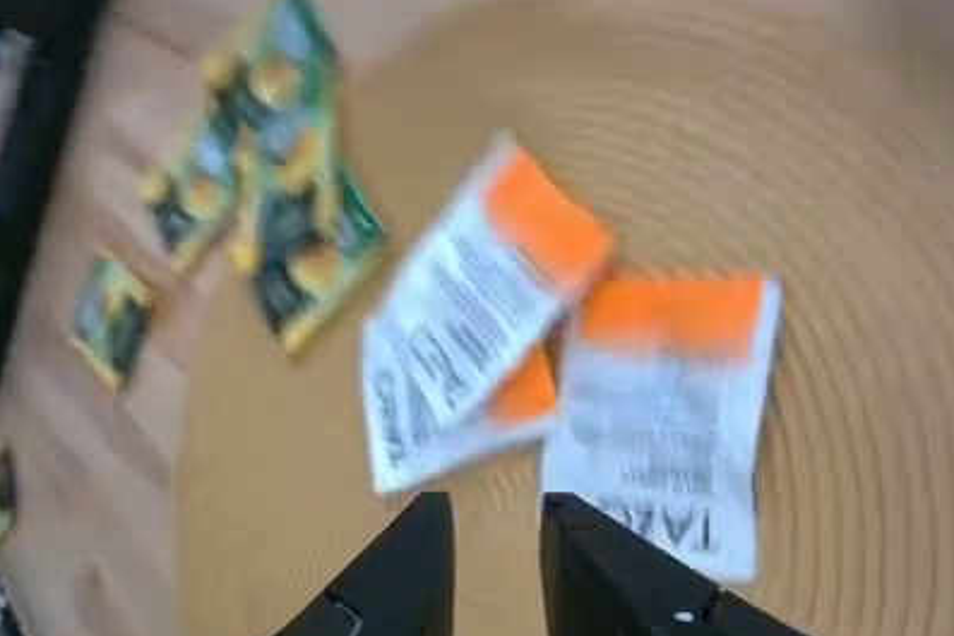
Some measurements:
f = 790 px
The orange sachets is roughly 7.9 centimeters across.
